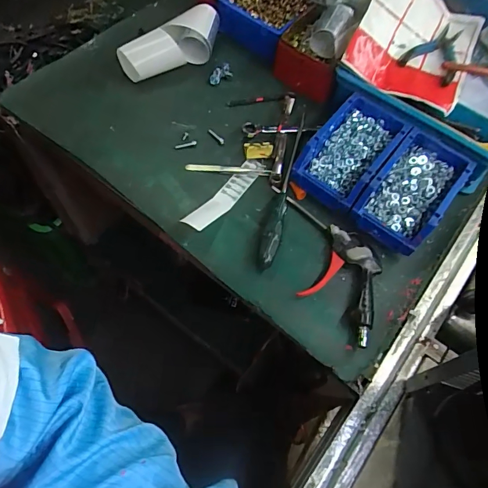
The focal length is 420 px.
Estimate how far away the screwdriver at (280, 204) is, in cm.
60.9
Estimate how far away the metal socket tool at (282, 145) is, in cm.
65.6
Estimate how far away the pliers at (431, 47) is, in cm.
68.6
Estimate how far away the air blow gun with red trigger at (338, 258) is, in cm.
56.0
